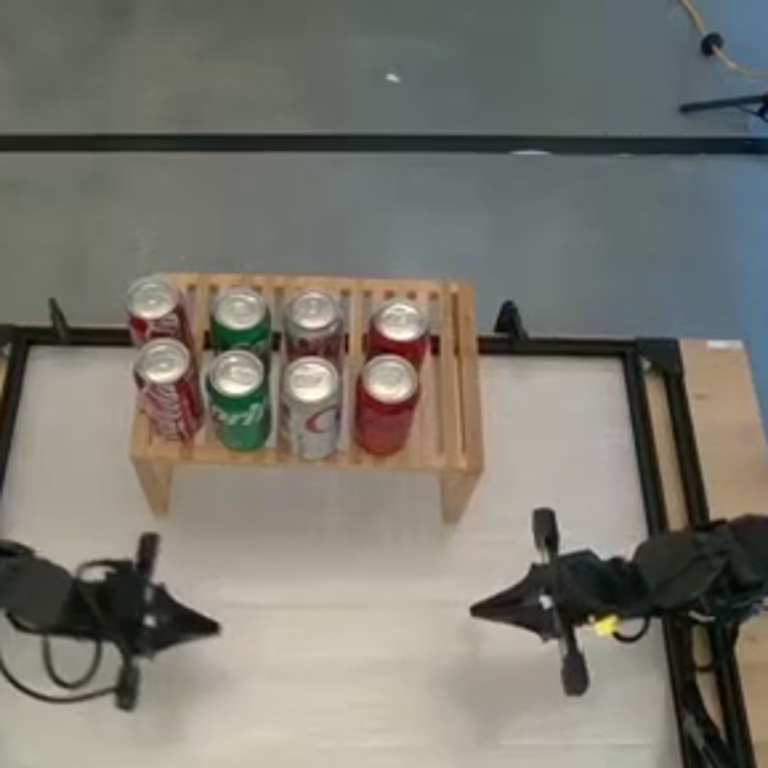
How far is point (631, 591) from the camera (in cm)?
80.2
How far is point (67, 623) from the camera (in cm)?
85.2
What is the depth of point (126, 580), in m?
0.821
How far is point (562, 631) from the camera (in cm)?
82.5
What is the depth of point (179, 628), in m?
0.882
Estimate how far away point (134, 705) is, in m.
0.834
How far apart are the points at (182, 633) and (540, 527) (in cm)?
38.1
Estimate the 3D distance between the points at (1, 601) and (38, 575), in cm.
6.9
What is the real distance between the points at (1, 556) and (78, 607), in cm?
9.2
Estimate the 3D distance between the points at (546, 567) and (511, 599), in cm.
4.7
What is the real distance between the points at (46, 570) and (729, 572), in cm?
63.6
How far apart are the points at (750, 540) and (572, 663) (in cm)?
20.2
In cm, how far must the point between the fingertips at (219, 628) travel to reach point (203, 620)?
2.1
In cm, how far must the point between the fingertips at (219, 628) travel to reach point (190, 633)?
3.5
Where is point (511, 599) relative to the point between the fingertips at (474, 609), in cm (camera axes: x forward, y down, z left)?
-1.2, -1.2, -3.5
